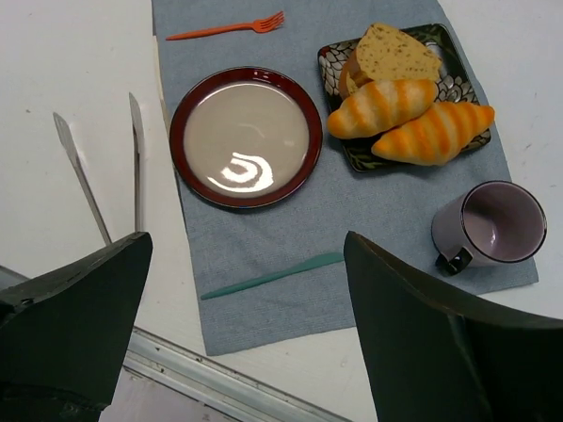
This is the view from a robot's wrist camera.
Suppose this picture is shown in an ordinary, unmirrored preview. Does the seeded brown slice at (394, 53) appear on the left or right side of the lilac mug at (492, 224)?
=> left
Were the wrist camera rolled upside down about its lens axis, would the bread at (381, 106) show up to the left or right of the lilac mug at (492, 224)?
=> right
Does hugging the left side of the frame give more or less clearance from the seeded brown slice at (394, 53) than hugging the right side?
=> more
